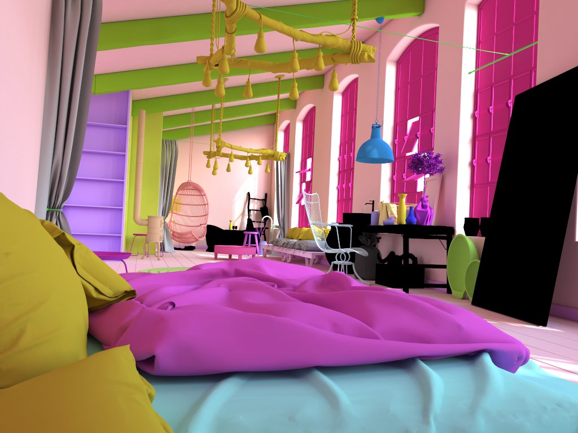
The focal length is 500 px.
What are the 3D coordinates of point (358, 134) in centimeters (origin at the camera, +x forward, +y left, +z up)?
(905, -125, 159)

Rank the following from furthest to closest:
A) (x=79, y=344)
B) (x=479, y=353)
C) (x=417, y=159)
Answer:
(x=417, y=159) > (x=479, y=353) > (x=79, y=344)

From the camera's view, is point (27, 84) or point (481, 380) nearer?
point (481, 380)

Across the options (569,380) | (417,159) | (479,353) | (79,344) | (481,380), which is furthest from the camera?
(417,159)

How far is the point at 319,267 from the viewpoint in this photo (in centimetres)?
947

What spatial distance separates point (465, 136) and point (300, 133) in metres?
7.07

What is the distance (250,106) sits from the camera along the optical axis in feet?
41.2

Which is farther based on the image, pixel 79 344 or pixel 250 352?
pixel 250 352

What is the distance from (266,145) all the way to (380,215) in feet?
27.7

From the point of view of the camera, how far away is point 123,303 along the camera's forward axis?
1928 mm

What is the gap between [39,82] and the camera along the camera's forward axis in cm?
385

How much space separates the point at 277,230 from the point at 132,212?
448cm

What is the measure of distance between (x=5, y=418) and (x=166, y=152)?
1177cm

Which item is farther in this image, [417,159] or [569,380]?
[417,159]

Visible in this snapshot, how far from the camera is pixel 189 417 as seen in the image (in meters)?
1.21

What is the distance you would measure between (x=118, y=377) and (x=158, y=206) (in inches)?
448

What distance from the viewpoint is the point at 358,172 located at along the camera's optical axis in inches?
352

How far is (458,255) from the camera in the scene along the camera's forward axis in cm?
583

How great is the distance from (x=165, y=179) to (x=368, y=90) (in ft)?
19.0

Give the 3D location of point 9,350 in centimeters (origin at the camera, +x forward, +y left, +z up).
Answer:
(116, 65, -30)

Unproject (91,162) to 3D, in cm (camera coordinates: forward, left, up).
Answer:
(868, 342, 104)

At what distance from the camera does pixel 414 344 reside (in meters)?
1.70

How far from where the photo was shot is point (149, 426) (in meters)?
0.97
